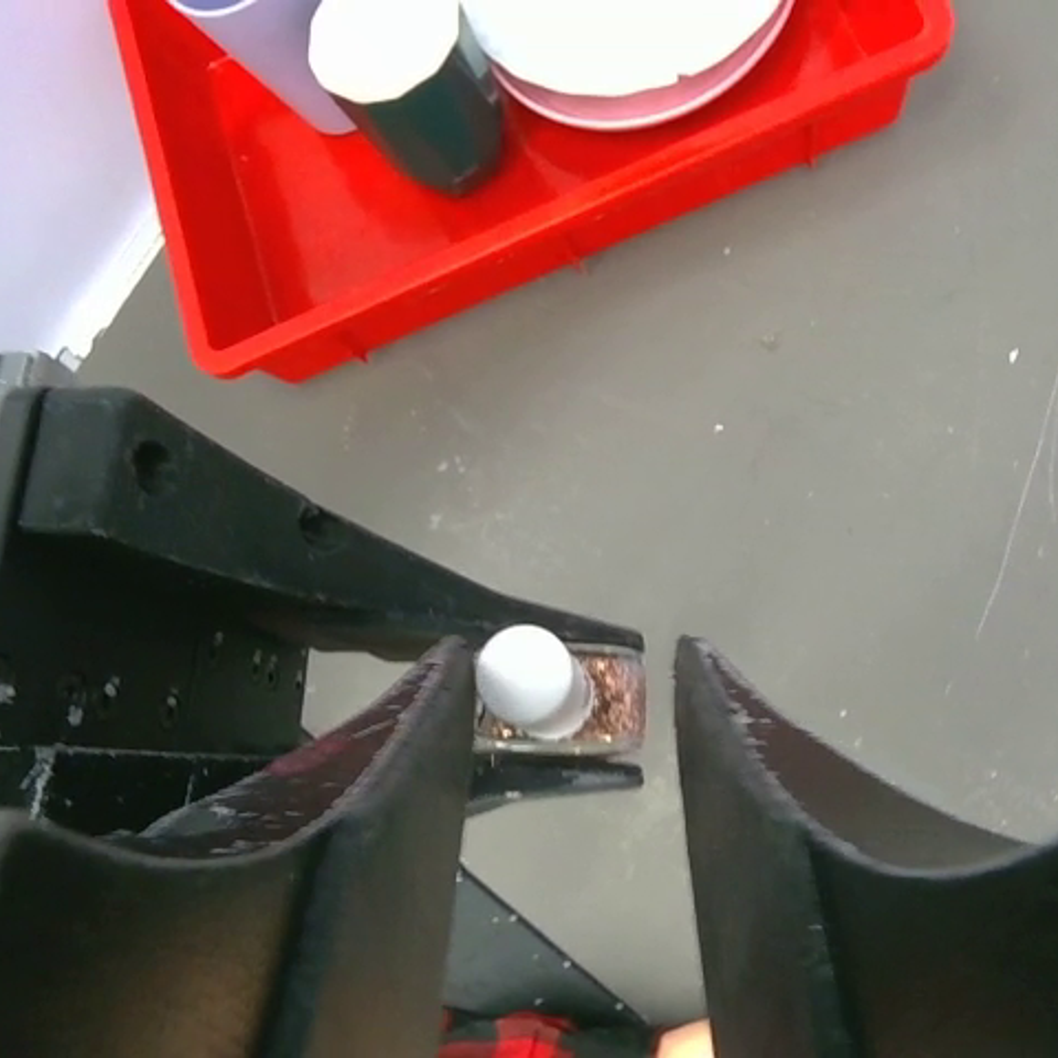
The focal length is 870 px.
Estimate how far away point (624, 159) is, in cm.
52.5
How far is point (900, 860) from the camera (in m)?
0.061
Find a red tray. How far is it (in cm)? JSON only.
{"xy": [311, 254], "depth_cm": 56.7}
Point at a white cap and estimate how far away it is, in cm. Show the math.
Pixel: (532, 682)
Edges: (499, 719), (568, 650)
Apparent size = √((568 - 499)² + (719 - 650)²) = 98 px
Actual size ≈ 1.5 cm
Distance from the camera = focal length · actual size / apparent size = 870 · 1.5 / 98 = 13.3 cm
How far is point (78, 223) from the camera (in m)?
0.617
